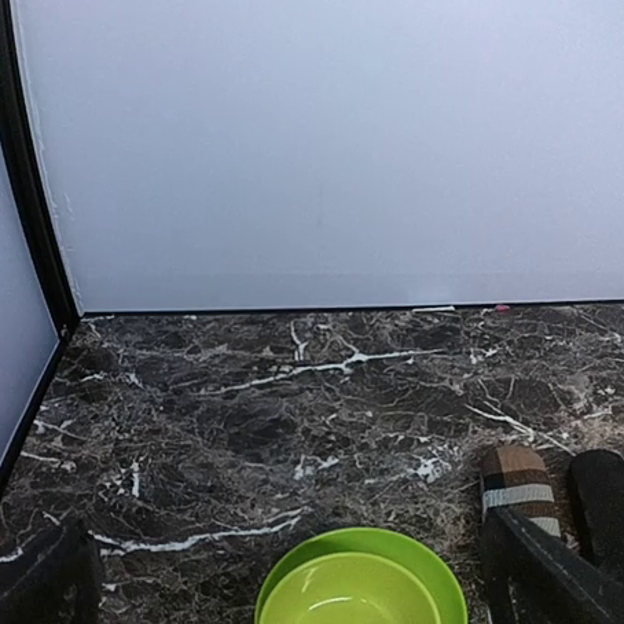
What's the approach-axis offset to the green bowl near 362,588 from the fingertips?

The green bowl near 362,588 is 11.2 centimeters ahead.

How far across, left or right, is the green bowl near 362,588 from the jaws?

Should be 5.3 centimeters right.

